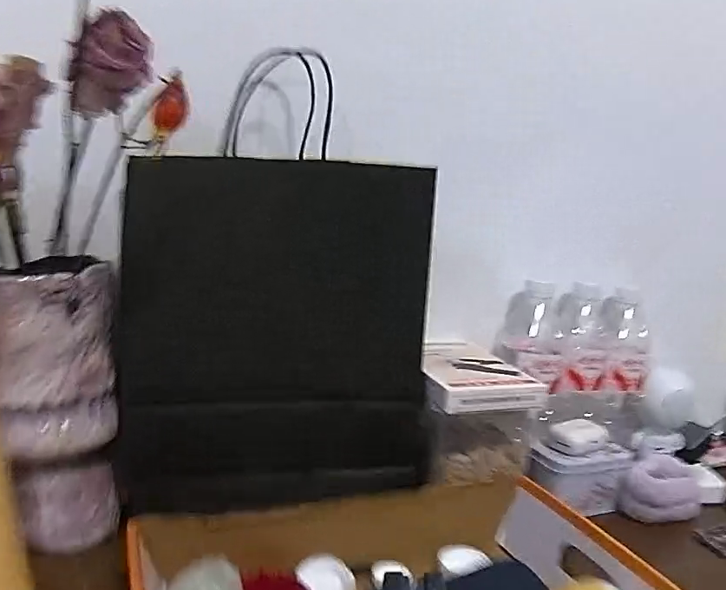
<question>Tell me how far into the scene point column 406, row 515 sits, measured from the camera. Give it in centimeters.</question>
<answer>47.1cm</answer>
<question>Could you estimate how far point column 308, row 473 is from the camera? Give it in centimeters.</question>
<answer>51.9cm</answer>
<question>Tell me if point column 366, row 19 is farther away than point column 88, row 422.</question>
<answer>yes</answer>
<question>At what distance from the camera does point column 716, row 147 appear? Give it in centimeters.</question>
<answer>71.5cm</answer>
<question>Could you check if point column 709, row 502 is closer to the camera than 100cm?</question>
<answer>yes</answer>
